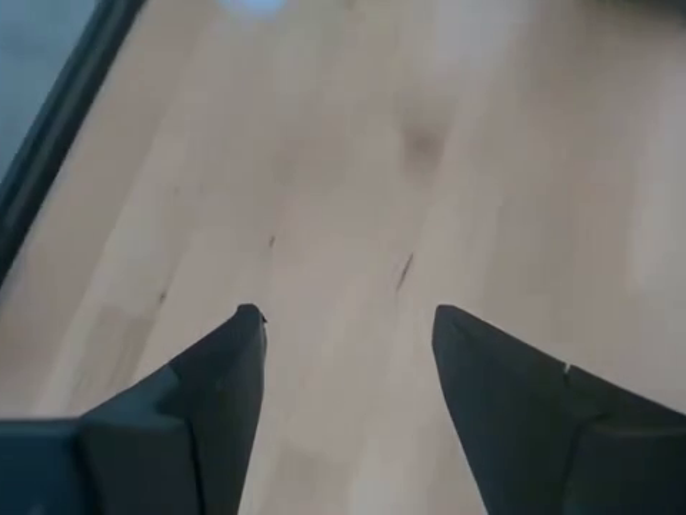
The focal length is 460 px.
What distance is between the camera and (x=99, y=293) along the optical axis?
26.3 cm

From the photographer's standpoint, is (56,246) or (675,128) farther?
(675,128)

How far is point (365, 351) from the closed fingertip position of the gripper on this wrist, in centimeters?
18.0

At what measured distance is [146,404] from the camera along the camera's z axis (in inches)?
2.38

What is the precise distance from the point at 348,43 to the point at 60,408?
0.300m

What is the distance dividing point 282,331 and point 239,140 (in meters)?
0.127

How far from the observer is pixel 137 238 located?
274mm

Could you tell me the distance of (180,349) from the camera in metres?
0.265

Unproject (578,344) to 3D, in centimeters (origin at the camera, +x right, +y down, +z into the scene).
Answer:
(14.9, 5.5, 31.3)

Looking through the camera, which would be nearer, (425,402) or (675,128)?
(425,402)

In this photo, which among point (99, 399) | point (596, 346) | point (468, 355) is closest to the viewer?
point (468, 355)

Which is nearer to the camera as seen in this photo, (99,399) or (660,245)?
(99,399)

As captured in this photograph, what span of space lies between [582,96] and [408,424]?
269 millimetres

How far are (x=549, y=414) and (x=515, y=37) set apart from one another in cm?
35.9

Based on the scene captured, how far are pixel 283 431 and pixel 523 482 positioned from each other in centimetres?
20.9

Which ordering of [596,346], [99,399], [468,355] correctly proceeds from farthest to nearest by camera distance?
[596,346] → [99,399] → [468,355]

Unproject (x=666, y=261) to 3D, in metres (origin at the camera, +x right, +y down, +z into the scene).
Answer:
(0.220, 0.002, 0.340)

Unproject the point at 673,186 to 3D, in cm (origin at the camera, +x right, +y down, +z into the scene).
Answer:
(23.5, -5.1, 35.5)

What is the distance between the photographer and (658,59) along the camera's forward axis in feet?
1.245

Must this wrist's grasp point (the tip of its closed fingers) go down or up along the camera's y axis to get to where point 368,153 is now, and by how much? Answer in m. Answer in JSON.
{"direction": "up", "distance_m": 0.088}

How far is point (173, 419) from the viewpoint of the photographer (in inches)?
2.32

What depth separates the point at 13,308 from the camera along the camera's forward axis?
0.252m

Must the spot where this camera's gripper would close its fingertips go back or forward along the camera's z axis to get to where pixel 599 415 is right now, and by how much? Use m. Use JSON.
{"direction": "back", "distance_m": 0.044}

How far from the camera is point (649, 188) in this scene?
13.82 inches

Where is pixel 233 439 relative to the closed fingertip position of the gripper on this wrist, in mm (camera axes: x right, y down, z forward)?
(-20, 16, -23)

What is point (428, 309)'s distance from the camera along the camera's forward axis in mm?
299

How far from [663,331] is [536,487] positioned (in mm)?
310
